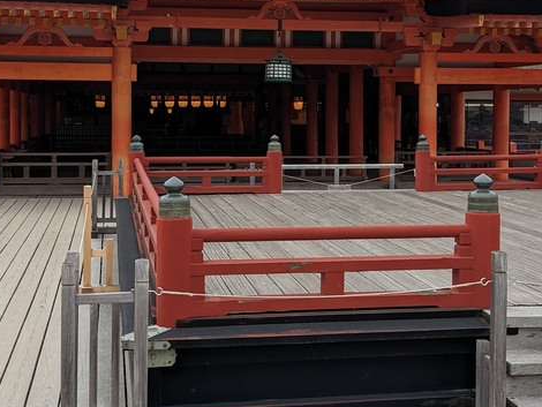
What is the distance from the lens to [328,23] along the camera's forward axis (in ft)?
53.9

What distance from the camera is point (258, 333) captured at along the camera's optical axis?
5.43m

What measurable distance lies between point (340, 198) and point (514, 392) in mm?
7622

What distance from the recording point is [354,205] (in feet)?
40.1

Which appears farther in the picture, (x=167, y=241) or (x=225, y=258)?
(x=225, y=258)

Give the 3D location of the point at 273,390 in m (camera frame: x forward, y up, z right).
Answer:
(5.62, -1.37, 0.02)

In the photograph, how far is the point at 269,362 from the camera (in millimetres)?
5569

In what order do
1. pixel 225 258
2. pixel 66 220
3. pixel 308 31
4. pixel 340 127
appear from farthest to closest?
pixel 340 127, pixel 308 31, pixel 66 220, pixel 225 258

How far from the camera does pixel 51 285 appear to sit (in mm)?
9291

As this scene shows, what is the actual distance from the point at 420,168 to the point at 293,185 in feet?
15.4

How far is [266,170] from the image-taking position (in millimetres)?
13444

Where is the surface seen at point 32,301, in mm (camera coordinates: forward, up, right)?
(8618, -1106, -2713)

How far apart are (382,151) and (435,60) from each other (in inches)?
125

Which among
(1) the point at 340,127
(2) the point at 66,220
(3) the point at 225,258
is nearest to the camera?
(3) the point at 225,258

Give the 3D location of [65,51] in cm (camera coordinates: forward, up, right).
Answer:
(1529, 316, -426)

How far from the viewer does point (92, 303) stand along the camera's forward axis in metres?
4.88

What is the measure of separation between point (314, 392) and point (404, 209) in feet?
21.4

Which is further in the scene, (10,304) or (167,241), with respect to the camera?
(10,304)

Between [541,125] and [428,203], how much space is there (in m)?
19.4

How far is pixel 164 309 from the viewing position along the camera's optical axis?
551cm

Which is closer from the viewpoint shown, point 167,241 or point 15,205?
point 167,241

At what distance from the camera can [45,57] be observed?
15801 mm

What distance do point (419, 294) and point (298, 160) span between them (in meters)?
16.5
